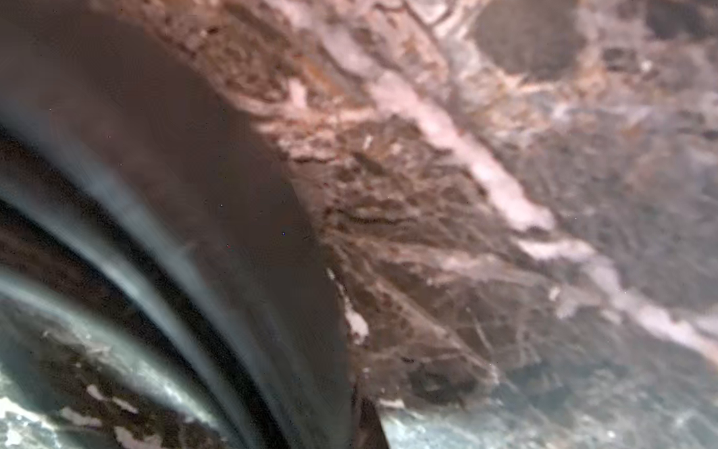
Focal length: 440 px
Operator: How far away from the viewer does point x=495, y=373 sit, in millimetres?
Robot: 97 mm
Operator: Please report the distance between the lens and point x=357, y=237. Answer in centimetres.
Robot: 8.7 cm
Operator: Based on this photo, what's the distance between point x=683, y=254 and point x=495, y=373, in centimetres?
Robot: 3.8 cm
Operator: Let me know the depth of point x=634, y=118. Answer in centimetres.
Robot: 7.4 cm
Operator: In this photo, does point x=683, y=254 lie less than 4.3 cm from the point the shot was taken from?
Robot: no
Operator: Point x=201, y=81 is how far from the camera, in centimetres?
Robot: 7.6 cm
